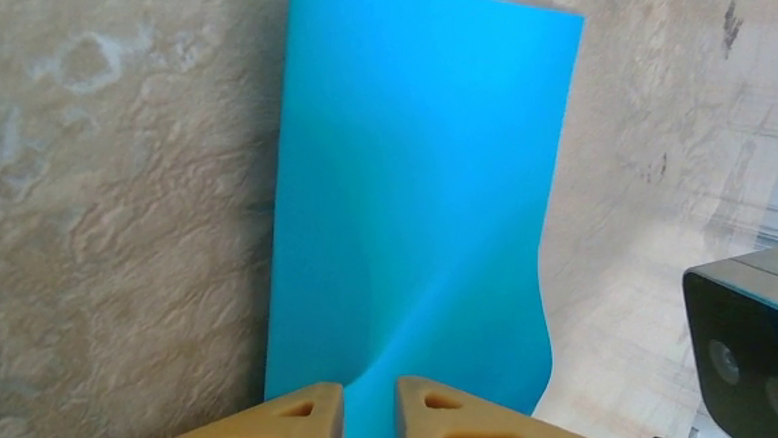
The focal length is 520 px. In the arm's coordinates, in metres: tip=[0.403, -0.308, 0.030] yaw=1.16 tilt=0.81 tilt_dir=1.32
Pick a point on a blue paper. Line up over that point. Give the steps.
Blue paper: pixel (426, 94)
Spot straight below the gripper: (345, 387)
Offset right in the picture ≈ 0.018 m
Offset up in the picture ≈ 0.052 m
Picture right, in the arm's axes = (cos(yaw), sin(yaw)) = (cos(1.16), sin(1.16)) = (0.399, 0.917)
Picture up, in the arm's axes = (-sin(yaw), cos(yaw)) = (-0.917, 0.399)
Move = offset right × picture right + offset up × picture up = 0.018 × (0.399, 0.917) + 0.052 × (-0.917, 0.399) = (-0.041, 0.037) m
New position = tip + move = (0.403, -0.308) + (-0.041, 0.037) = (0.362, -0.271) m
Length of the move = √((-0.041)² + 0.037²) = 0.055 m
Lined up to begin with (within 0.02 m)? 0.055 ≥ 0.02, so no
